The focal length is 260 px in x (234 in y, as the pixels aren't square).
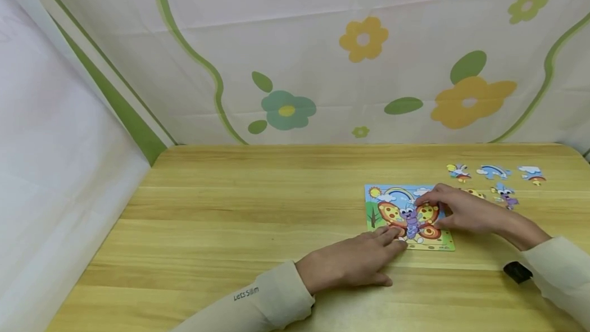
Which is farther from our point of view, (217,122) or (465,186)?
(217,122)

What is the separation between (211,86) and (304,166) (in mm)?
277

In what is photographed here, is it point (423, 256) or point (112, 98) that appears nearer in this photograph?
point (423, 256)

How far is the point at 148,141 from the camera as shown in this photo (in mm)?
661

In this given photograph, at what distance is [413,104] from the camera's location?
0.532m

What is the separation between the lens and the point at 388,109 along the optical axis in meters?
0.547

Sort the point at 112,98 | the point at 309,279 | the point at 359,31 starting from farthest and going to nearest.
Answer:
the point at 112,98
the point at 359,31
the point at 309,279

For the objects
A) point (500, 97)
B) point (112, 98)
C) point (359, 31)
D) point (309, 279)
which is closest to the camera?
point (309, 279)

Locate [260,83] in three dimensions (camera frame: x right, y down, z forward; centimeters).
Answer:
(-6.8, -18.5, 52.2)

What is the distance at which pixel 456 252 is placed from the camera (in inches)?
17.33

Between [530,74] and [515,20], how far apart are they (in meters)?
0.129

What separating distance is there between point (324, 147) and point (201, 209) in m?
0.322

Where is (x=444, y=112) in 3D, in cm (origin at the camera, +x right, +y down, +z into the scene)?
(32.3, -12.8, 53.6)

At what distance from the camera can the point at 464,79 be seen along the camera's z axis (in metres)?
0.465

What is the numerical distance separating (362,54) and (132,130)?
0.526 meters

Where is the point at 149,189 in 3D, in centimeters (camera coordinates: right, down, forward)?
(-33.4, 5.8, 63.0)

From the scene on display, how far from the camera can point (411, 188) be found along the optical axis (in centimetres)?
53.7

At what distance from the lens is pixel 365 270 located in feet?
1.177

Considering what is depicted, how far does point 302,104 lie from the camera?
1.846 ft

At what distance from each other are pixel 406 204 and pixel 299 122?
309 mm

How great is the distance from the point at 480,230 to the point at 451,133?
0.939 ft

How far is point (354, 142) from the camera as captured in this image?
2.122ft

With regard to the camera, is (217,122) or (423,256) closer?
(423,256)
